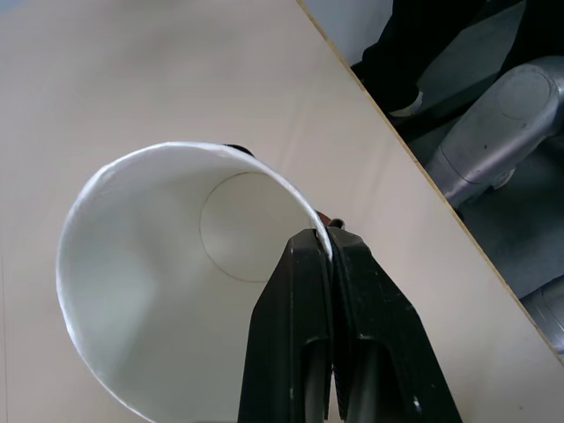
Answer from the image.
Input: How much distance separates the camera from pixel (544, 312)?
A) 67 inches
B) 43 inches
C) 27 inches
D) 17 inches
Output: D
Input: checking depth order, pixel (196, 259) or pixel (270, 310) nearer the camera?
A) pixel (196, 259)
B) pixel (270, 310)
Output: B
Input: Can you tell me which is farther away, pixel (118, 367) or pixel (285, 156)?
A) pixel (285, 156)
B) pixel (118, 367)
Output: A
Input: What's the depth to pixel (74, 227)?
A) 2 inches
B) 1 inch
C) 3 inches
Output: C
Input: How far from the camera would you say pixel (298, 150) is?
A) 12 inches
B) 17 inches
Output: A
